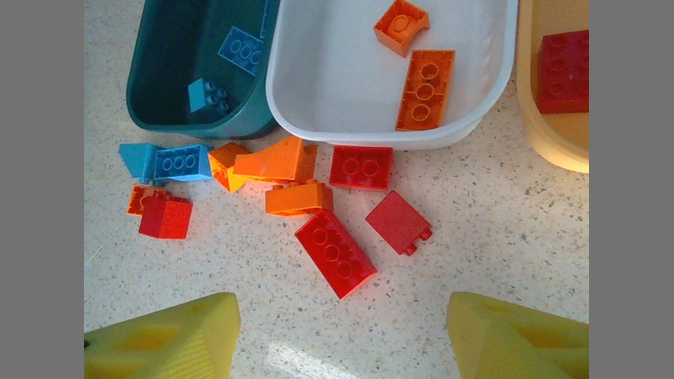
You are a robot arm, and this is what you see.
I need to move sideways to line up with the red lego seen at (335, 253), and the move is 4 mm left.
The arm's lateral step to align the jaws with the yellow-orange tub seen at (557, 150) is 110 mm right.
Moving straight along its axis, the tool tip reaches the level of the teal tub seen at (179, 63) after 291 mm.
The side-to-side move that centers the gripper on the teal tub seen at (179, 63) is 175 mm left.
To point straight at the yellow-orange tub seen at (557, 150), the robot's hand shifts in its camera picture up.
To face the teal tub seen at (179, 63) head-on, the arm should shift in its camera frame up.
